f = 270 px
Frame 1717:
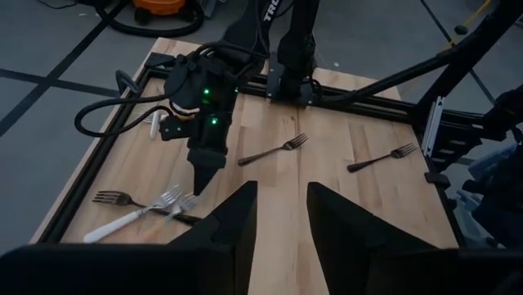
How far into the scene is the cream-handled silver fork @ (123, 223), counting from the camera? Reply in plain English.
The camera is separated from the cream-handled silver fork @ (123, 223) by 44.6 centimeters.
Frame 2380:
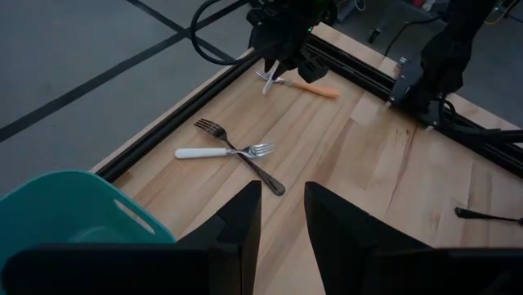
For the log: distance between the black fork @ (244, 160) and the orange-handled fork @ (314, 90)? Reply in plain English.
The orange-handled fork @ (314, 90) lies at a distance from the black fork @ (244, 160) of about 25.0 centimeters.
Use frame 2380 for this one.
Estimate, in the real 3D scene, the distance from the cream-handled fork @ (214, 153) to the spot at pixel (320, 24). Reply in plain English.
Measured in 3D, the distance from the cream-handled fork @ (214, 153) to the spot at pixel (320, 24) is 54.6 centimeters.
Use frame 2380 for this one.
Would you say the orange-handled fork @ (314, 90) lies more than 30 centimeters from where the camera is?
Yes
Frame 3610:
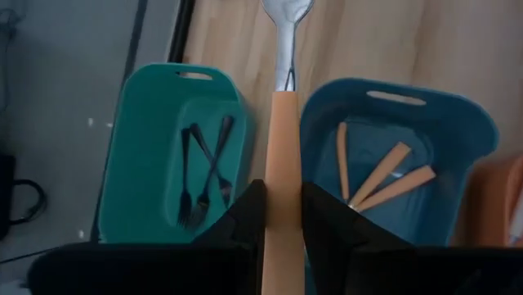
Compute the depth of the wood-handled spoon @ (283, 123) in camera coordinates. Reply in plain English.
The wood-handled spoon @ (283, 123) is at a depth of 10.3 centimeters.
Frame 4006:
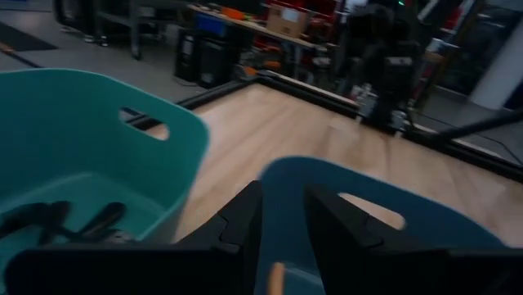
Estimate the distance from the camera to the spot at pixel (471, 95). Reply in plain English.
Judging by eye, the spot at pixel (471, 95) is 484.4 centimeters from the camera.
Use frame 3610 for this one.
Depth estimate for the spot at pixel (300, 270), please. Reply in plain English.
Judging by eye, the spot at pixel (300, 270) is 9.7 centimeters from the camera.
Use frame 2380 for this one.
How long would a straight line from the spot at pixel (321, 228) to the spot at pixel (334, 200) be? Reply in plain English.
The spot at pixel (321, 228) and the spot at pixel (334, 200) are 1.0 centimeters apart.
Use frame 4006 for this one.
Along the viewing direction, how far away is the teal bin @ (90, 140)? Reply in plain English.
The camera is separated from the teal bin @ (90, 140) by 28.4 centimeters.
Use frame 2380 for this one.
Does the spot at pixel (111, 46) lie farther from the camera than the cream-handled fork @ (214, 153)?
Yes
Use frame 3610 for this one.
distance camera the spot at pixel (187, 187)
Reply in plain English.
The range from the camera to the spot at pixel (187, 187) is 46.3 centimeters.
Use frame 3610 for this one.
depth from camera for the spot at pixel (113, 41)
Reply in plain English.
The distance from the camera to the spot at pixel (113, 41) comes out to 168.1 centimeters.
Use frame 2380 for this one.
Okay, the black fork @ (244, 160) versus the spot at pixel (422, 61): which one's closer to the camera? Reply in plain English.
Comparing how far the black fork @ (244, 160) and the spot at pixel (422, 61) are from the camera, the nearer is the black fork @ (244, 160).
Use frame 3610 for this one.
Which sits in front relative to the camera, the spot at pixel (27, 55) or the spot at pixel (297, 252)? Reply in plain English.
Measured from the camera, the closer of the spot at pixel (27, 55) and the spot at pixel (297, 252) is the spot at pixel (297, 252).
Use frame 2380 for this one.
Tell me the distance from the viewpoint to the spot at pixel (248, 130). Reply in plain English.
Looking through the camera, the spot at pixel (248, 130) is about 50.0 centimeters away.
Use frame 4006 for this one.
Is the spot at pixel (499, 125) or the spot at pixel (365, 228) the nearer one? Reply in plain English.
Between the spot at pixel (499, 125) and the spot at pixel (365, 228), the one that comes first in depth is the spot at pixel (365, 228).
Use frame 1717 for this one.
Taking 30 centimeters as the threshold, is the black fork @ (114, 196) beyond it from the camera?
Yes
